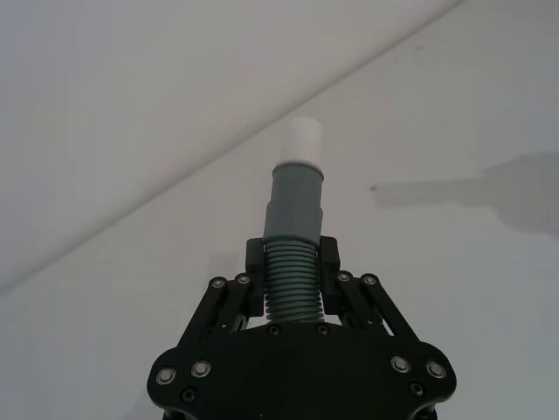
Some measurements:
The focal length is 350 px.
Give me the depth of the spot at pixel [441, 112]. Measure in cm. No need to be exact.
36 cm.
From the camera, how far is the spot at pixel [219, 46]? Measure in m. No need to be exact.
0.29 m.
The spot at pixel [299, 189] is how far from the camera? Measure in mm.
163 mm.
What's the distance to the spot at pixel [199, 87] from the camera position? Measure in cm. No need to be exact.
30 cm.
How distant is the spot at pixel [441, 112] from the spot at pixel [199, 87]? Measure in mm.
246 mm.
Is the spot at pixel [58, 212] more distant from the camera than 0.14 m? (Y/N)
Y.
